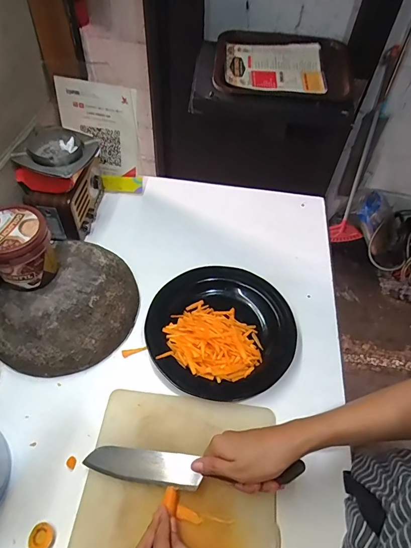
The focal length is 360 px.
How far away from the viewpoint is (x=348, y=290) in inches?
68.79

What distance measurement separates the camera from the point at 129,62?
1.65 metres

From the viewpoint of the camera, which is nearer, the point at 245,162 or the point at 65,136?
the point at 65,136

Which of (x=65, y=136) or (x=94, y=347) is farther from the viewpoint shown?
(x=65, y=136)

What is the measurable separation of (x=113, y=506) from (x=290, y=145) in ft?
4.30

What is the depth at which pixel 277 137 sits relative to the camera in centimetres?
135.5

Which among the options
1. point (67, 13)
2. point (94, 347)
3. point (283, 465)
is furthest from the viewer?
point (67, 13)

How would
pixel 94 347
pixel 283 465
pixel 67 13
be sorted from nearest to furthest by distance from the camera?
pixel 283 465
pixel 94 347
pixel 67 13

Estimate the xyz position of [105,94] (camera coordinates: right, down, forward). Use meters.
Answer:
(-0.188, -0.338, 0.672)

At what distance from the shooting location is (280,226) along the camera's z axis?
729 millimetres

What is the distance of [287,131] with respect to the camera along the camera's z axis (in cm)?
129.9

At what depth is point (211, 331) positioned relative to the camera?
516 mm

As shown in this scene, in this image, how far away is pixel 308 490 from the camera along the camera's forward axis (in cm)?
45.8

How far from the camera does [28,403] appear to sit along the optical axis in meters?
0.50

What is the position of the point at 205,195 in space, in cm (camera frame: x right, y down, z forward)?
(-0.1, -17.3, 78.3)

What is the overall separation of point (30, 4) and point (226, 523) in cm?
81.3

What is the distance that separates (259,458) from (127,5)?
1.78 metres

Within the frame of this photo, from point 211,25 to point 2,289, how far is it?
1533mm

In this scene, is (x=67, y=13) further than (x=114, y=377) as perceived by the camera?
Yes

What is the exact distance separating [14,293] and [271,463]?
0.42 m

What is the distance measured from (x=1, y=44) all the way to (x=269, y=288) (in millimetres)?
565

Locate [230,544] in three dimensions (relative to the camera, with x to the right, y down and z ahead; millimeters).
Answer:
(28, 304, 402)

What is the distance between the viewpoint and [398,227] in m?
1.88
